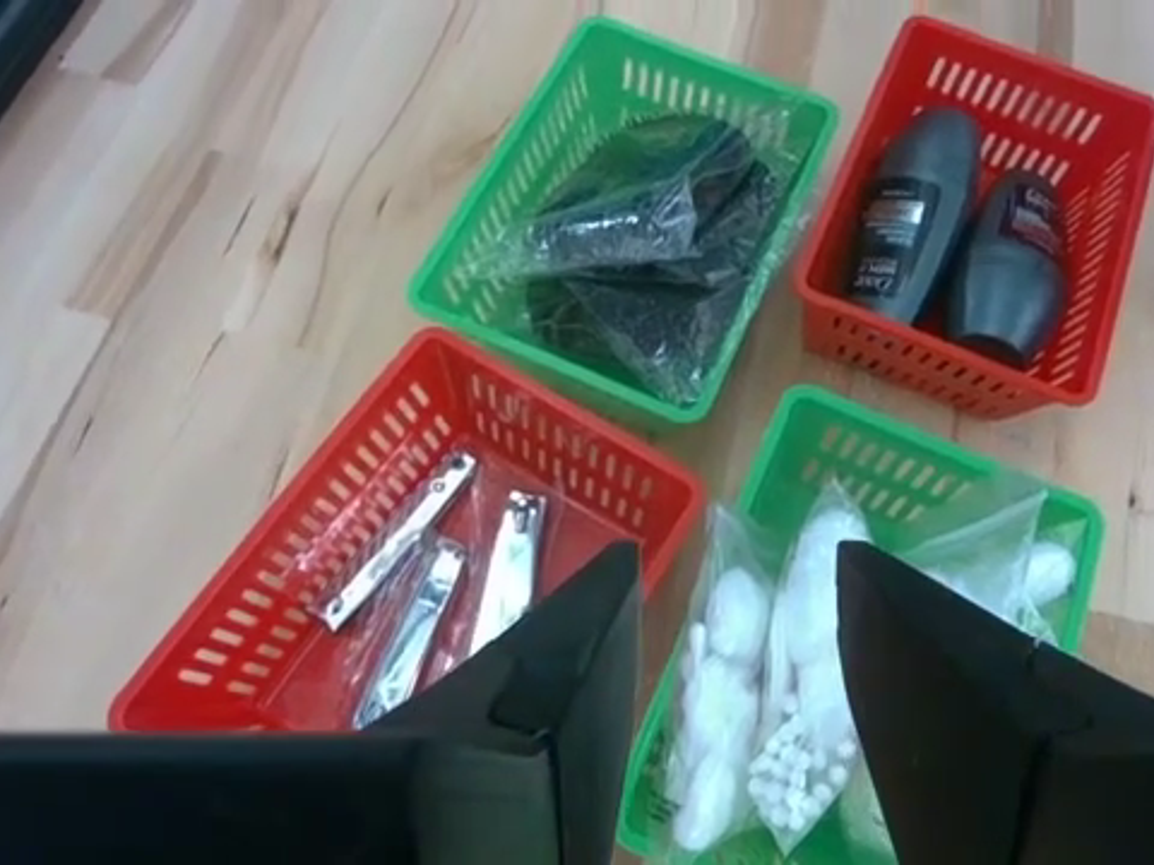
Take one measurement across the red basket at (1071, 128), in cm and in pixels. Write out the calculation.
Actual size ≈ 15.1 cm
Opposite edges: (925, 392), (1043, 62)
Size in the image = √((1043 − 925)² + (392 − 62)²) = 350 px
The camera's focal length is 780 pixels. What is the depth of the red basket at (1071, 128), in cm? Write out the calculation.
Distance = focal length × actual size ÷ size in the image = 780 × 15.1 ÷ 350 = 33.7 cm
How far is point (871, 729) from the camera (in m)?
0.09
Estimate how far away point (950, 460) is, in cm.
26.0
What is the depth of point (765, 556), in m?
0.23
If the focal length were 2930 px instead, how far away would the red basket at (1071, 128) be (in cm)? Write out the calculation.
Distance = focal length × actual size ÷ size in the image = 2930 × 15.1 ÷ 350 = 126.4 cm
